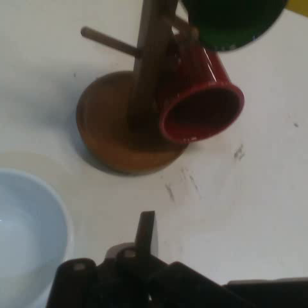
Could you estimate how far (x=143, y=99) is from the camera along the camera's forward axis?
0.43 metres

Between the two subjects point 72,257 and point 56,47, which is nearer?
point 72,257

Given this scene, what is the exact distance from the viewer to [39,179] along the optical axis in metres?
0.38

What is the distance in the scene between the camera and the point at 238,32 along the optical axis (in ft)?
1.09

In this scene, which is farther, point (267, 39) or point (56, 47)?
point (267, 39)

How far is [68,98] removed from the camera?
0.50m

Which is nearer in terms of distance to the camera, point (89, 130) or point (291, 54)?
point (89, 130)

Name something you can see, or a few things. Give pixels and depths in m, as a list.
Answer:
- red mug (201, 106): 0.473 m
- bowl (9, 231): 0.403 m

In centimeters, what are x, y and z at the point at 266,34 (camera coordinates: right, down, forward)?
(18.0, -19.2, 61.7)

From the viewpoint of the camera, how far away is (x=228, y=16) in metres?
0.33

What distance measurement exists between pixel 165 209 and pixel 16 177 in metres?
0.16

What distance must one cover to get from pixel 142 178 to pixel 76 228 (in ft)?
0.31

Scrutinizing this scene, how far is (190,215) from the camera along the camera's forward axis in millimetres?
448

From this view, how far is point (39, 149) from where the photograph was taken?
0.46 metres

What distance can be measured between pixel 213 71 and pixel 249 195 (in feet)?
0.55

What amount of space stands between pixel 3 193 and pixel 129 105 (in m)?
0.17

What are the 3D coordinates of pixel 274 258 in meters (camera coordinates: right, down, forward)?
(0.137, 0.119, 0.439)

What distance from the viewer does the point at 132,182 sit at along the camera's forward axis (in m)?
0.46
